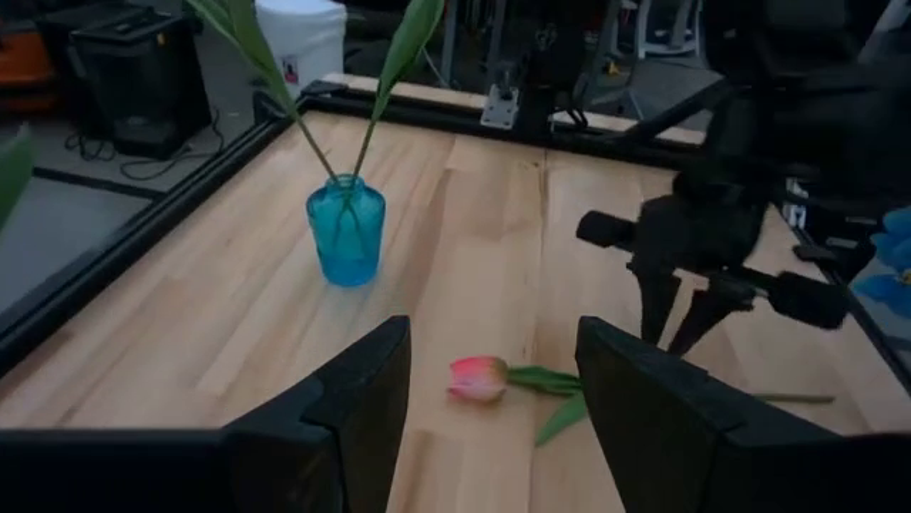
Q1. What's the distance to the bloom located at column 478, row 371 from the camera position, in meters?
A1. 0.366 meters

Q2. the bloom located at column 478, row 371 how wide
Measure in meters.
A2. 0.043 meters

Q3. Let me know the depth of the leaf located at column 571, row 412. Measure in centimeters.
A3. 35.9 centimeters

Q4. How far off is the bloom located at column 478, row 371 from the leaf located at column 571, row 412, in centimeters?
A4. 7.8 centimeters

